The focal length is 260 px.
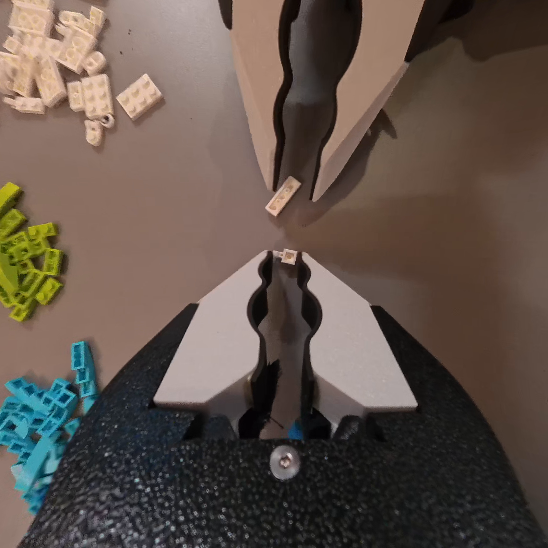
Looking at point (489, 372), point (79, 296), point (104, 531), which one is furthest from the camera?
point (79, 296)

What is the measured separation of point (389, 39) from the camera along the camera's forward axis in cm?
9.5

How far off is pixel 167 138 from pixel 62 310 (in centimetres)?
12.6

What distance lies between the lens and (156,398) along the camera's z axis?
0.212 ft

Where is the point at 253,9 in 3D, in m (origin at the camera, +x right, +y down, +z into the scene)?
(-0.007, -0.095, 0.098)

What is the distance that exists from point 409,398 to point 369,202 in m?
0.118

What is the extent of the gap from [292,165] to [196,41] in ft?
0.325

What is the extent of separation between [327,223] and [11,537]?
0.903 feet

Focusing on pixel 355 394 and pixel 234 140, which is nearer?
pixel 355 394

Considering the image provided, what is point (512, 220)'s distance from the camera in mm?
145

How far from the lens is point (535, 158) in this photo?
0.477ft

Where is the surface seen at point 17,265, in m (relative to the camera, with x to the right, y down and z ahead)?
(-0.157, -0.005, 0.166)

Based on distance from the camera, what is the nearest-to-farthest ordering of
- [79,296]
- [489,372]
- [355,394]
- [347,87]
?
[355,394]
[347,87]
[489,372]
[79,296]

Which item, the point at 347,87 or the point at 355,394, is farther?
the point at 347,87

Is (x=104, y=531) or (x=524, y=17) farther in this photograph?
(x=524, y=17)

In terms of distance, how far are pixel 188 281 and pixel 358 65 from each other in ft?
0.439

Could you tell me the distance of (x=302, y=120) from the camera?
0.160m

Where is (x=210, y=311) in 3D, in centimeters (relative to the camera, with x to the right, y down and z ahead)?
(-2.2, 1.3, 9.2)

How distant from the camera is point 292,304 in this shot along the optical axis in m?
0.155

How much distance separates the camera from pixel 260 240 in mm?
159

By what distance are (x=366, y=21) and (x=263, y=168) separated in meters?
0.066

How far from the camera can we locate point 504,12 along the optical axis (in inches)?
5.95

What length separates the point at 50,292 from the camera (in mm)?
166
